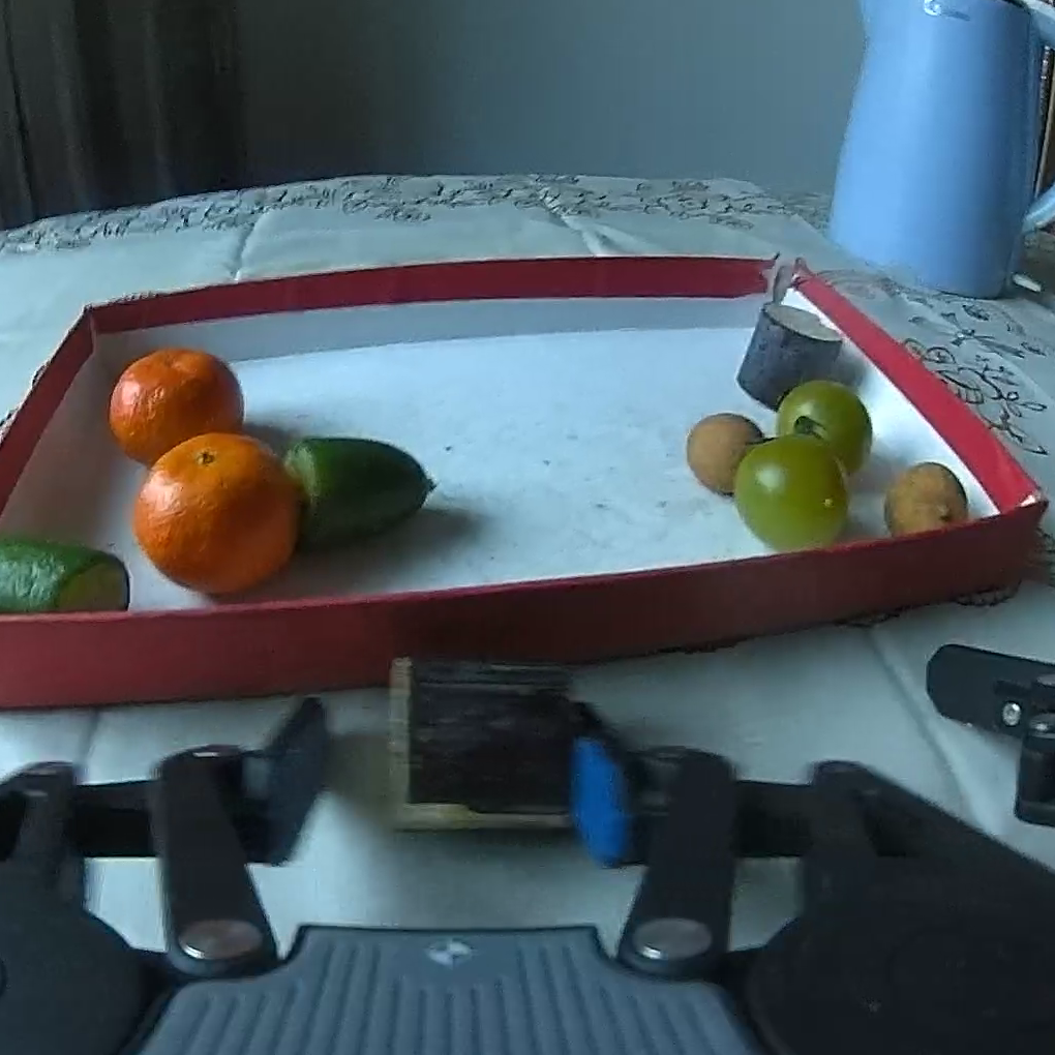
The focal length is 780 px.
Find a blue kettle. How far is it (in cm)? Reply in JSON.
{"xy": [937, 167], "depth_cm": 39.1}
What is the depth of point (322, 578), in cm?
20.4
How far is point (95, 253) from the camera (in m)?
0.44
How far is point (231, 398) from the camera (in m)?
0.24
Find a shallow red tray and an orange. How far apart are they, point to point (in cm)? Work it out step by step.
Shallow red tray: pixel (276, 642), depth: about 15.8 cm
Orange: pixel (219, 507), depth: about 18.0 cm
Gap across the image: about 3.5 cm
Depth gap = 18.0 - 15.8 = 2.2 cm
Straight-line distance = sqrt(gap across the image^2 + depth gap^2) = sqrt(3.5^2 + 2.2^2) = 4.1 cm
